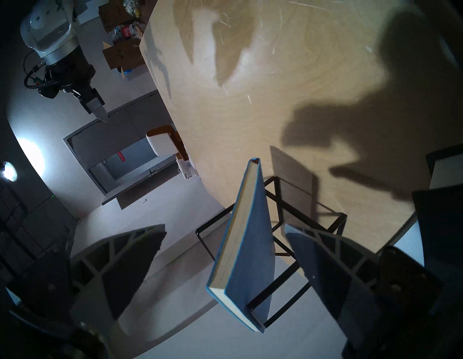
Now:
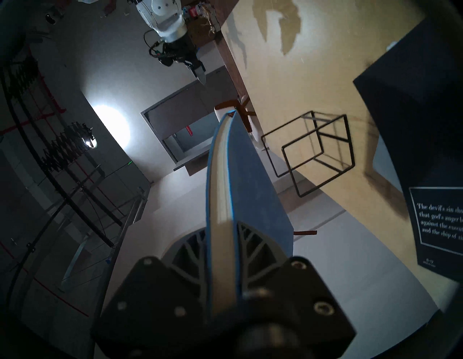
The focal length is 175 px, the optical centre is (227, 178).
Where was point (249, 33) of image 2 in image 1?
[171, 52]
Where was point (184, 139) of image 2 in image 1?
[116, 165]
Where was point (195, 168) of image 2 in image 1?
[128, 200]
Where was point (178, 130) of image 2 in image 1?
[107, 156]
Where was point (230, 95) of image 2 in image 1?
[164, 120]
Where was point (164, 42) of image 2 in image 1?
[46, 65]
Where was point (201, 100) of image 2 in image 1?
[133, 124]
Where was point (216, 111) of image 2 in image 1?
[148, 137]
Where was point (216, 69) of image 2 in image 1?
[149, 93]
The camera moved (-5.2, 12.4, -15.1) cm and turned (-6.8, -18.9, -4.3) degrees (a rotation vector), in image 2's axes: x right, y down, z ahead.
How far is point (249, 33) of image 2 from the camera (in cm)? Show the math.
In image 1: (171, 52)
Lens distortion: too large to triangulate
Depth ≈ 46.2 cm
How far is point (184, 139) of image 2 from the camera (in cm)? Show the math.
In image 1: (116, 165)
Lens distortion: too large to triangulate
Depth ≈ 594.6 cm
